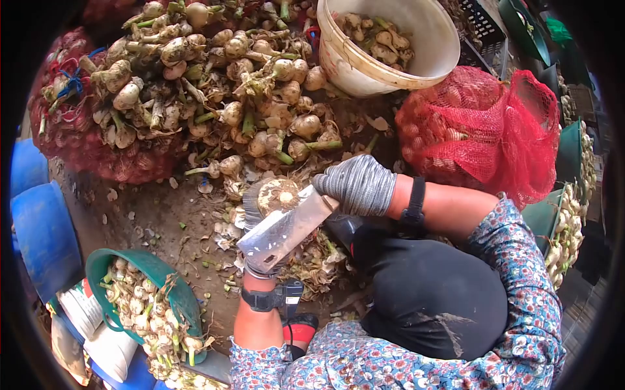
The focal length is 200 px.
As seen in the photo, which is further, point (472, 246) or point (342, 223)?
point (342, 223)

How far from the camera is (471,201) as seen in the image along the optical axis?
229 millimetres

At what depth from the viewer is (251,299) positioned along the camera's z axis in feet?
0.879

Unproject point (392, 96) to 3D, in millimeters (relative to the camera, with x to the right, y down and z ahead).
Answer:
(213, -277, 464)

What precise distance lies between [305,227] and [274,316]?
17.1 centimetres

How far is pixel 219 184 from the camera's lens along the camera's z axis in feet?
1.573

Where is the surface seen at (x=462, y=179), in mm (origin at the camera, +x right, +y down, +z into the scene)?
(320, -41, 345)

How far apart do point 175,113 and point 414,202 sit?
43.3cm

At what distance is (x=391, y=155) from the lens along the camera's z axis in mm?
511

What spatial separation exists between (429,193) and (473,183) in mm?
186

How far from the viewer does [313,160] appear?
47.5 cm

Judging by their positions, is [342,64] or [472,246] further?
[342,64]

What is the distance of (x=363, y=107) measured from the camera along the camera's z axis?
0.468 meters

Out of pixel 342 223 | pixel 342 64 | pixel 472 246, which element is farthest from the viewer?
pixel 342 223

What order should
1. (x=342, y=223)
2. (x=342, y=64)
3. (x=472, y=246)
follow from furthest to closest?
1. (x=342, y=223)
2. (x=342, y=64)
3. (x=472, y=246)

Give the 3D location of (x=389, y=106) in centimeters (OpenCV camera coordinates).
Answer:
(20.3, -25.0, 47.1)

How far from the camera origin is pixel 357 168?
0.276 meters

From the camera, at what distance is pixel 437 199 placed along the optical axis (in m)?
0.252

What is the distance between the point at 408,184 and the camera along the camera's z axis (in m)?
0.280

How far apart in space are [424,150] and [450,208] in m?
0.150

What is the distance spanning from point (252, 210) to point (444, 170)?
0.353 m

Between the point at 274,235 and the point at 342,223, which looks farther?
the point at 342,223

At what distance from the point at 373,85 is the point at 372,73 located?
0.276ft
